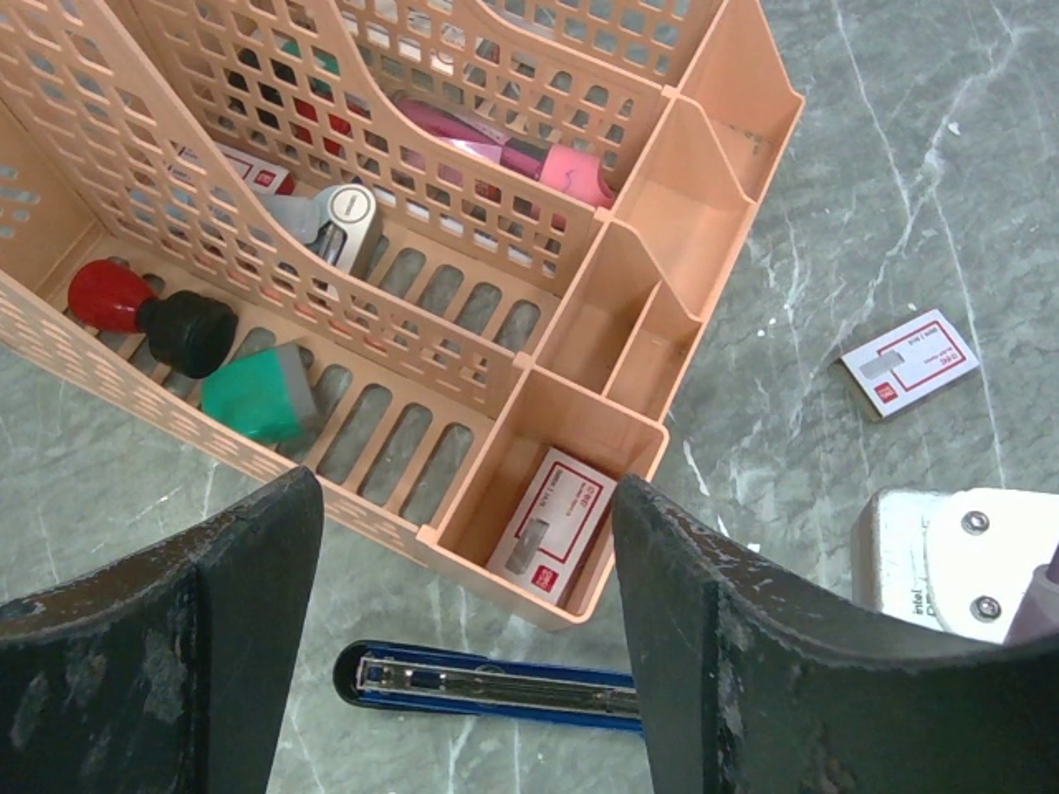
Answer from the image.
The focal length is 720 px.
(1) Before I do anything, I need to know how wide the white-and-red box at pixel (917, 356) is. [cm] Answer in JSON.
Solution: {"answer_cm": 4.0}
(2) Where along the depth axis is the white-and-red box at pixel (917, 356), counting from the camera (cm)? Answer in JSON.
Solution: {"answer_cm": 38.5}
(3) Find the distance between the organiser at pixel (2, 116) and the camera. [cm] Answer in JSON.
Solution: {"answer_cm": 30.8}
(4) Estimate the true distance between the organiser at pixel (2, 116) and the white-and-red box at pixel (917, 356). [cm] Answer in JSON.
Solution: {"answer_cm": 46.2}
